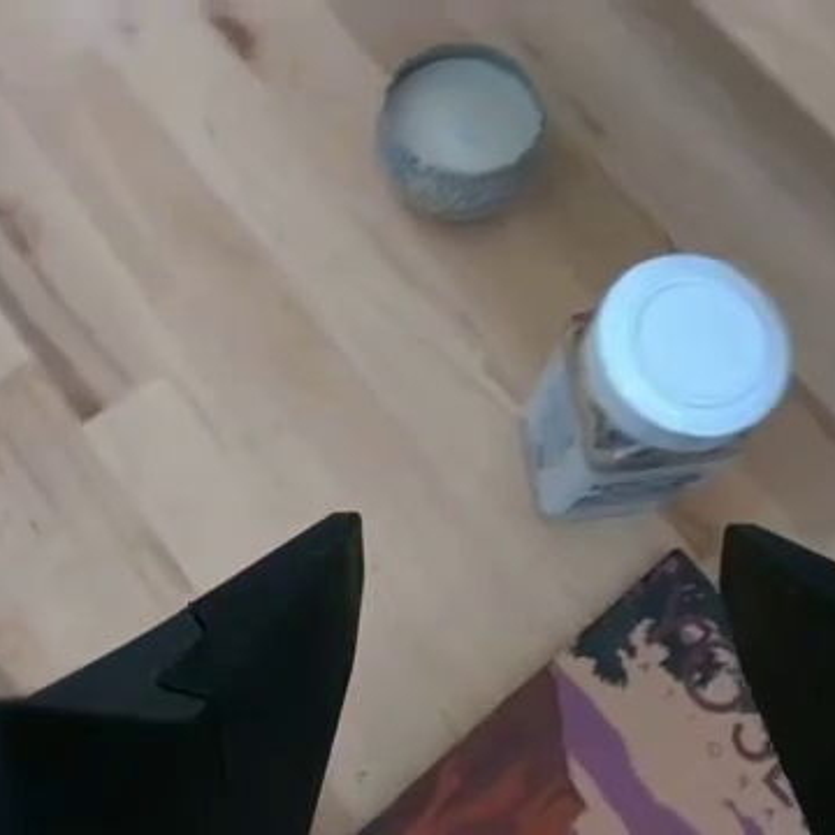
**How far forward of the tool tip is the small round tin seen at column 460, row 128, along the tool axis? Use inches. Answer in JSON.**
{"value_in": 7.5}

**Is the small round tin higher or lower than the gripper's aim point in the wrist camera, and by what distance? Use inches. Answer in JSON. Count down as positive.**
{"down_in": -2.3}

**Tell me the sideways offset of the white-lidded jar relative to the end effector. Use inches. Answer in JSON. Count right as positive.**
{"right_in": 1.1}

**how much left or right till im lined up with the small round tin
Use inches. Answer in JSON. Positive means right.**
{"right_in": -0.7}

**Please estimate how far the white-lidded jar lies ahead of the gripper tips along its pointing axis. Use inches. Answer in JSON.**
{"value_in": 2.4}

